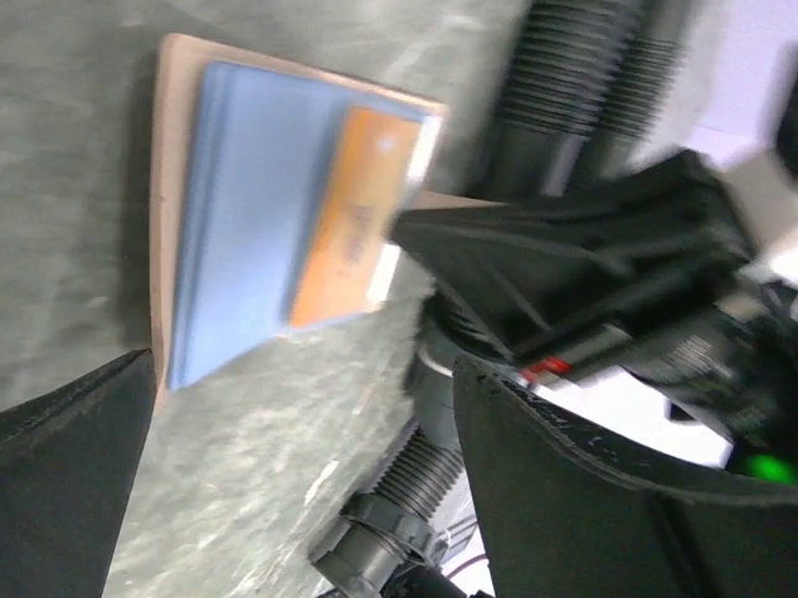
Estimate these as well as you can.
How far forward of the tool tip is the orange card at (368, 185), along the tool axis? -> 9.3 cm
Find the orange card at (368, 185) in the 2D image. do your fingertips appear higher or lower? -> lower
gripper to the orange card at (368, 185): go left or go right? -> right
